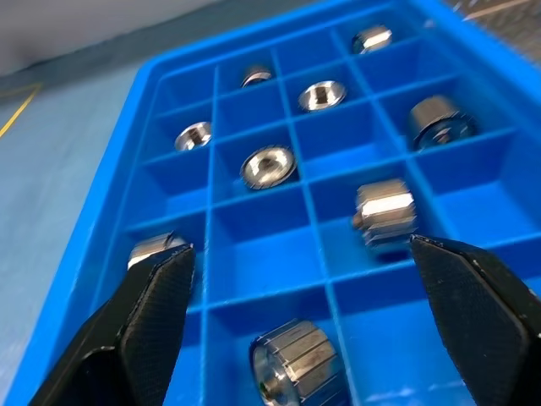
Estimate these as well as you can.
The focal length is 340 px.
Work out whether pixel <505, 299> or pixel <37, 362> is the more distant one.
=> Pixel <37, 362>
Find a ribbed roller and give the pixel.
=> <296, 369>
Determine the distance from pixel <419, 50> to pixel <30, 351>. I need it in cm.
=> 26.1 centimeters
